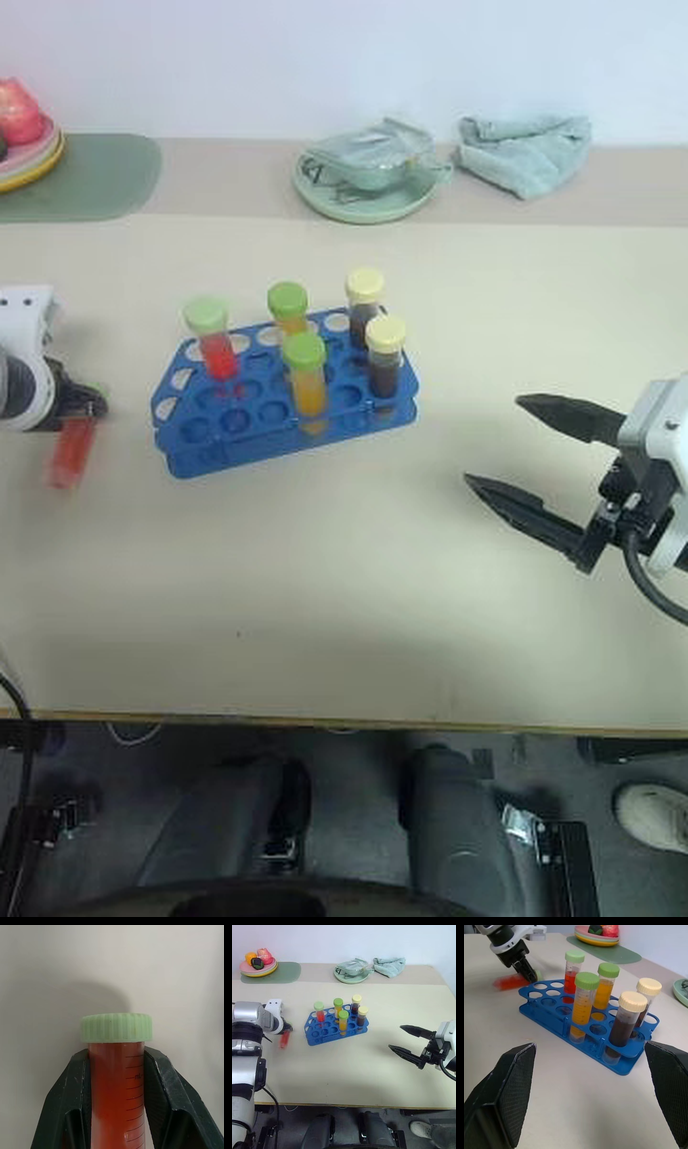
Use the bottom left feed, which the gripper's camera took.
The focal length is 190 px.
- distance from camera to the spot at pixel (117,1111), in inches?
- Its depth is about 3.2 in.
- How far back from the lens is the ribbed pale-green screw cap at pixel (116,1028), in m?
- The camera is 0.078 m from the ribbed pale-green screw cap at pixel (116,1028).
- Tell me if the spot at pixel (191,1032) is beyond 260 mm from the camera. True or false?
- false
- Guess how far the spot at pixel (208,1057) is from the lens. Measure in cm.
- 10.9 cm.
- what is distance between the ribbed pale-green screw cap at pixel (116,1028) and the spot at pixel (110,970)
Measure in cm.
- Best guess: 3.9 cm.
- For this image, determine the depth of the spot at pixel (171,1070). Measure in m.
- 0.072 m.
